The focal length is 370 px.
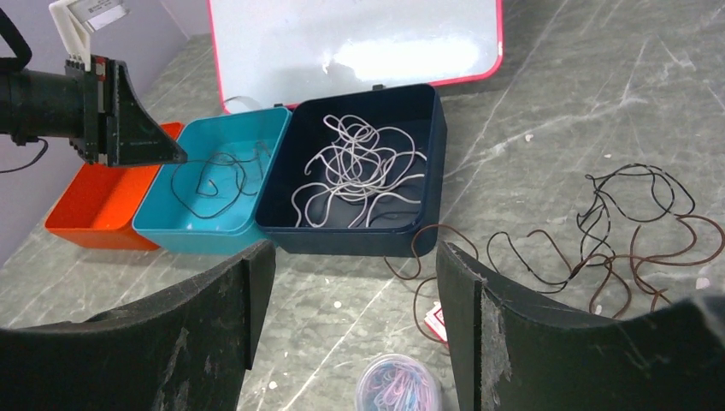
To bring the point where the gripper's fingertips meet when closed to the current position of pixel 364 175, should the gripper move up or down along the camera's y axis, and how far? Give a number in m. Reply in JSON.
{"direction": "up", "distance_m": 0.052}

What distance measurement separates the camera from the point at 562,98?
41.0cm

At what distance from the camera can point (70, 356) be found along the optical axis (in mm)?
48

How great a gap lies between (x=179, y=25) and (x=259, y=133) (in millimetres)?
517

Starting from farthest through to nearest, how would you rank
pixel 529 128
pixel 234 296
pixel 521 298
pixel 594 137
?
pixel 529 128
pixel 594 137
pixel 234 296
pixel 521 298

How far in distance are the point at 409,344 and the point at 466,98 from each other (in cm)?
29.9

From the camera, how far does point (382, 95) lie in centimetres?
43.5

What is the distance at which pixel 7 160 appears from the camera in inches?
24.21

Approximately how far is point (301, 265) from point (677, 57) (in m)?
0.459

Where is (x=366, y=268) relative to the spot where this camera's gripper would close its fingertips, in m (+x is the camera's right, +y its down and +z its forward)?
(0.003, 0.047, 0.231)

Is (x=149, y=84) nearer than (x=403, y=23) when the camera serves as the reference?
No

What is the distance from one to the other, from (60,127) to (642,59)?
58.0 centimetres

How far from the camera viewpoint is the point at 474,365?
0.317ft

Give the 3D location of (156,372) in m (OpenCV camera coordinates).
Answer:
(-0.039, 0.030, 0.067)

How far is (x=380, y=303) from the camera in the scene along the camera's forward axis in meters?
0.355

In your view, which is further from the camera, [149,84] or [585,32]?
[149,84]

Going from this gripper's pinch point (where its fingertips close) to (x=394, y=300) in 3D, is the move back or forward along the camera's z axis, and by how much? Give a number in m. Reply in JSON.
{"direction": "forward", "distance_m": 0.202}

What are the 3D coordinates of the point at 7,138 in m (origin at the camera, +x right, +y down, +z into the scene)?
(-0.603, -0.109, 0.612)

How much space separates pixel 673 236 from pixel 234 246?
420 millimetres

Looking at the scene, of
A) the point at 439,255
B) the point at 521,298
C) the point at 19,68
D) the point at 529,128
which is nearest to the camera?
the point at 521,298

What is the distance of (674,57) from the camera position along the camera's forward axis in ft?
1.277

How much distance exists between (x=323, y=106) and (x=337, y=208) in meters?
0.135

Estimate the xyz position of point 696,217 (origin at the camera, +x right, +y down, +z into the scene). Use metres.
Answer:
(0.270, 0.012, 0.302)

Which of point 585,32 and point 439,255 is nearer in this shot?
point 439,255

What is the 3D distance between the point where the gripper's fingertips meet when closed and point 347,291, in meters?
0.236

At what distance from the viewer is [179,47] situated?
0.863 meters

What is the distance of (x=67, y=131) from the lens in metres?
0.323
